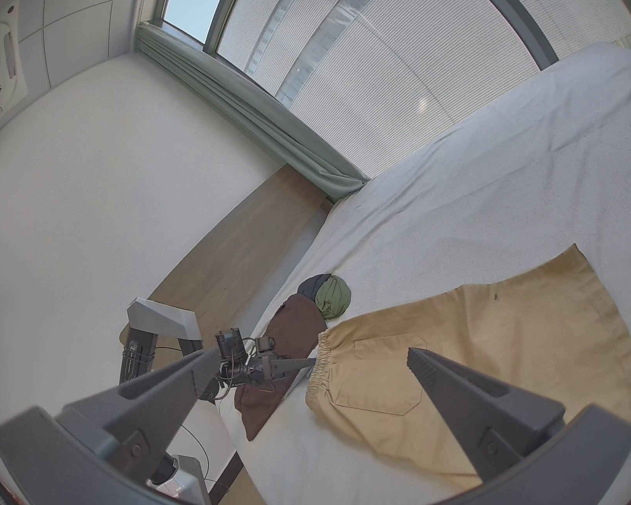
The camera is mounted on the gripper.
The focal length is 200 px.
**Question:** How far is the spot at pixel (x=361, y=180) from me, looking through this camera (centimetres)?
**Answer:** 128.6cm.

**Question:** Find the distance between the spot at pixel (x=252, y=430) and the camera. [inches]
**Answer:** 15.6in.

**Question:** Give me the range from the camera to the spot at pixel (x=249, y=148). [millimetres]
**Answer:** 1321mm.

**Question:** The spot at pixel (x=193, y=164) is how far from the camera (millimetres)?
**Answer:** 1071mm.

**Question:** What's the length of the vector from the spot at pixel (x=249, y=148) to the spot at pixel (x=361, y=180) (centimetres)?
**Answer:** 83.3cm.

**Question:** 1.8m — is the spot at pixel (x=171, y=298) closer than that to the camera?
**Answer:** Yes.

